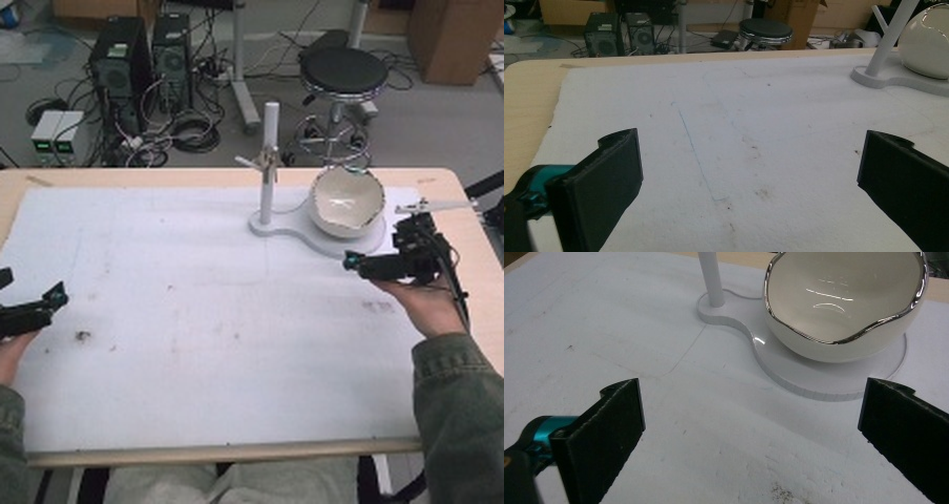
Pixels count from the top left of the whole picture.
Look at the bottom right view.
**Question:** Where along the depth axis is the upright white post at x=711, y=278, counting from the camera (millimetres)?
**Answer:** 278 mm

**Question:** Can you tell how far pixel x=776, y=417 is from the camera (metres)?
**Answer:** 0.23 m

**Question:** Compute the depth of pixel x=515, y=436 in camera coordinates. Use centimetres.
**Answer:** 26 cm

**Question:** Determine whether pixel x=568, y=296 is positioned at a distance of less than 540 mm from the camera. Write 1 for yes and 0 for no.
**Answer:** 1

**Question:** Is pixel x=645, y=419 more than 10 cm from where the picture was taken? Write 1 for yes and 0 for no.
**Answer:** 1

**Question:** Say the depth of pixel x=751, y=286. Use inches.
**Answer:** 13 in

